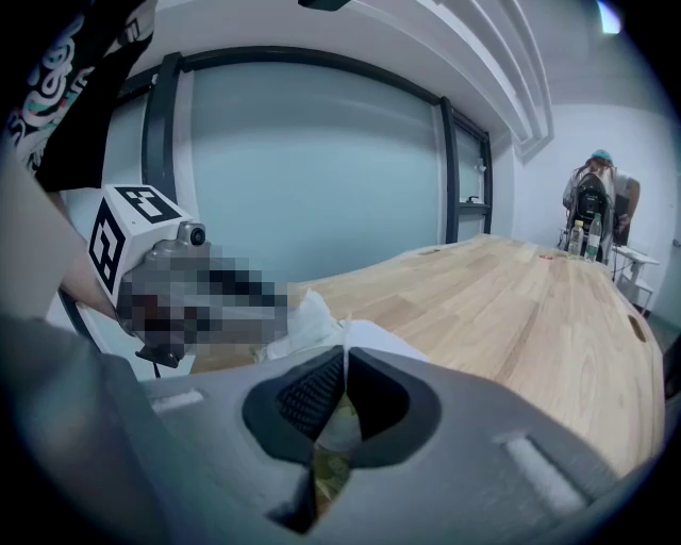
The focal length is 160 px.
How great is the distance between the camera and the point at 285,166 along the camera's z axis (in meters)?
0.625

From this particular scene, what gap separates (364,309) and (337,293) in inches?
3.47

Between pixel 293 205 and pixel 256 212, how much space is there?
164mm

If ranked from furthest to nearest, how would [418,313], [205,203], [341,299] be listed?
1. [205,203]
2. [341,299]
3. [418,313]

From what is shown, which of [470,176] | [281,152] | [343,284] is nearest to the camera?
[343,284]

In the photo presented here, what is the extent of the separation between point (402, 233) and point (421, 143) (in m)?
0.663

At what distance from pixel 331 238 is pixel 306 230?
13.4cm

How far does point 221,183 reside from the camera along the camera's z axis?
1.747 ft

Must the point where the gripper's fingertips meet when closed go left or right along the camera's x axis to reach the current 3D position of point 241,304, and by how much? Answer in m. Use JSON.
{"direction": "left", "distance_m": 0.071}

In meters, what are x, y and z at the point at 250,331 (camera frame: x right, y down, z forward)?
(-0.070, 0.047, 0.106)

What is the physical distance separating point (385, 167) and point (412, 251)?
0.562 meters

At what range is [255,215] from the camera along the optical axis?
2.084 feet

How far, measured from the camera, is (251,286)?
0.463 ft

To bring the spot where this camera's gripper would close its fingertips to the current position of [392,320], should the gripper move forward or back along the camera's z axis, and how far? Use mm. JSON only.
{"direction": "forward", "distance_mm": 143}

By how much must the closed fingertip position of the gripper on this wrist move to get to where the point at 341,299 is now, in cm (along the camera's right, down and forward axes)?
(0.0, 1.1, 22.3)

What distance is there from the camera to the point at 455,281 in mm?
342

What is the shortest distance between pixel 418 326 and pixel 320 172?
0.753 m

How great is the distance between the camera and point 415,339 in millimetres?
205

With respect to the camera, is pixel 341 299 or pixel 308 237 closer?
pixel 341 299

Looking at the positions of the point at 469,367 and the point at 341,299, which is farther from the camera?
the point at 341,299

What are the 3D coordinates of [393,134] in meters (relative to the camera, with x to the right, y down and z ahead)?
(0.291, -0.805, 0.777)

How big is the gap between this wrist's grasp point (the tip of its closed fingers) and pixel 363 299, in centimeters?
21.9

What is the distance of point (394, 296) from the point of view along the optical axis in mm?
318

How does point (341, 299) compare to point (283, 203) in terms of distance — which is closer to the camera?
point (341, 299)

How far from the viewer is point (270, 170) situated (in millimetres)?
604

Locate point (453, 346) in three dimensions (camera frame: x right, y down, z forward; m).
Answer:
(0.146, 0.104, 0.179)

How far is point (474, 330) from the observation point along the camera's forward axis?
195mm
